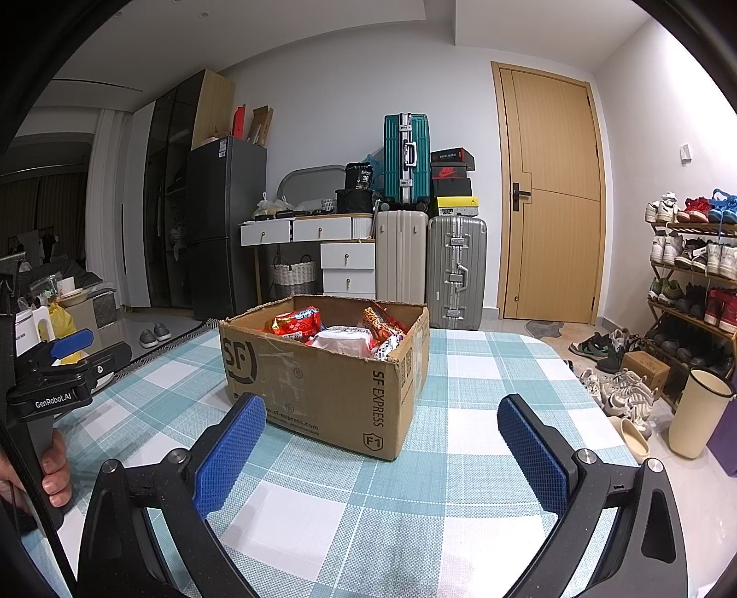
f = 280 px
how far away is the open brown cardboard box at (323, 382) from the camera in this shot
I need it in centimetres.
About 21.3 cm.
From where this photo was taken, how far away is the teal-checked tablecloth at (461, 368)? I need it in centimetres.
Roughly 38.2 cm.
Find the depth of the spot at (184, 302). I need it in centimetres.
Estimated at 200.6 cm.
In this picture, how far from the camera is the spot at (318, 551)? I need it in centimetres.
13.2 cm.
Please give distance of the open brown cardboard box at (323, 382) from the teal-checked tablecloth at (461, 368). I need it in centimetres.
My estimate is 23.1 cm.
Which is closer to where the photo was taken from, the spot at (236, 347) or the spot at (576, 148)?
The spot at (236, 347) sits closer.
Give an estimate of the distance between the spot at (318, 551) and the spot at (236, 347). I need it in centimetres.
~19.1 cm
